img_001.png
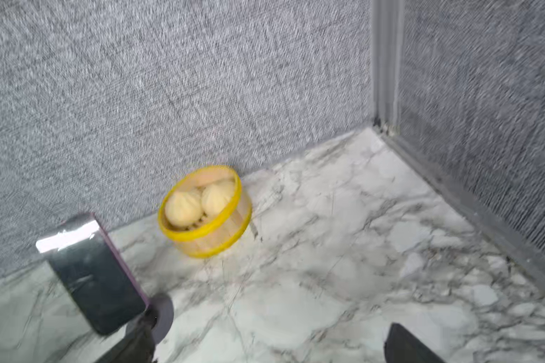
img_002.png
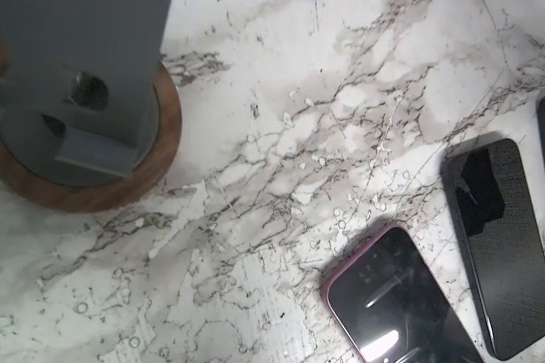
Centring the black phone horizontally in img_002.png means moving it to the left.
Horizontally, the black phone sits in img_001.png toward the left.
